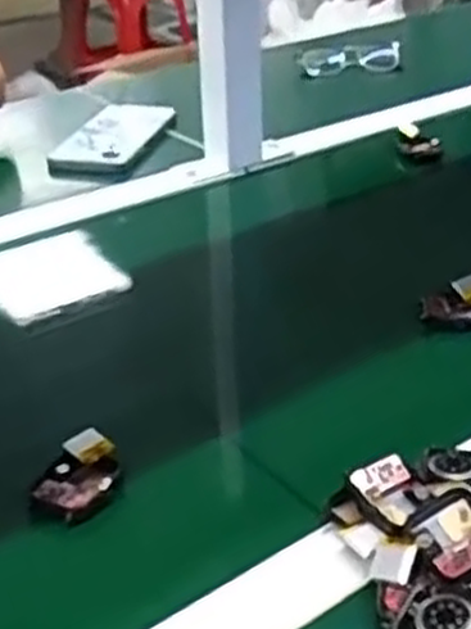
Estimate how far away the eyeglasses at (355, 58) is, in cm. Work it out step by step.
Edge pixels: (297, 65), (401, 55)
Real span ~ 12.8 cm
Apparent span = sqrt((401 - 297)**2 + (65 - 55)**2) = 104 px
Focal length ~ 960 px
Distance from the camera = focal length * real span / apparent span = 960 * 12.8 / 104 = 118.2 cm
